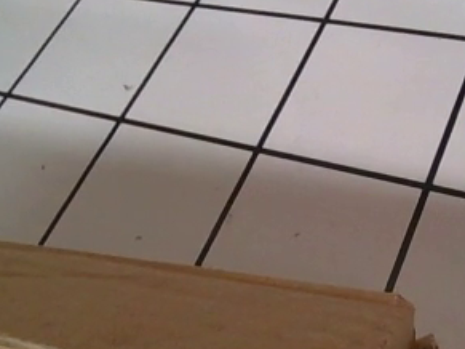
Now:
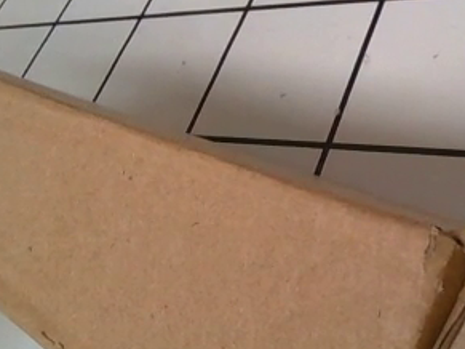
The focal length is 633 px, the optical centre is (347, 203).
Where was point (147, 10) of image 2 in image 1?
[16, 88]
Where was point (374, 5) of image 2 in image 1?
[248, 154]
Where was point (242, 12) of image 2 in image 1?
[115, 121]
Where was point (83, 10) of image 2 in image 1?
out of view
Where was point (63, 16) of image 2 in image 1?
out of view
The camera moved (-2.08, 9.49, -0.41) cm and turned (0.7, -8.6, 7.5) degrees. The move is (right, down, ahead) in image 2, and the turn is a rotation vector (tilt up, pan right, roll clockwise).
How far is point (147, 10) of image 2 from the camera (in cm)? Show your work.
Match in image 1: (16, 88)
Lens distortion: small
With the camera's turn undone = (16, 88) rotated by (-0.7, 8.6, -7.5) degrees = (119, 138)
Parallax in y = 138 - 10 = 128 px
Pixels from centre = 138 - 203 = -65 px
Depth = (focal length * move down - pixels from centre * move ahead) / parallax = (633 * 9.49 - (-65) * (-0.41)) / 128 = (6007.17 - 26.65) / 128 = 5980.52 / 128 = 46.7 cm
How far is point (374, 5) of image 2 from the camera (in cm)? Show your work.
Match in image 1: (248, 154)
Lens distortion: small
With the camera's turn undone = (248, 154) rotated by (-0.7, 8.6, -7.5) degrees = (339, 169)
Parallax in y = 169 - 5 = 164 px
Pixels from centre = 169 - 203 = -34 px
Depth = (focal length * move down - pixels from centre * move ahead) / parallax = (633 * 9.49 - (-34) * (-0.41)) / 164 = (6007.17 - 13.94) / 164 = 5993.23 / 164 = 36.5 cm
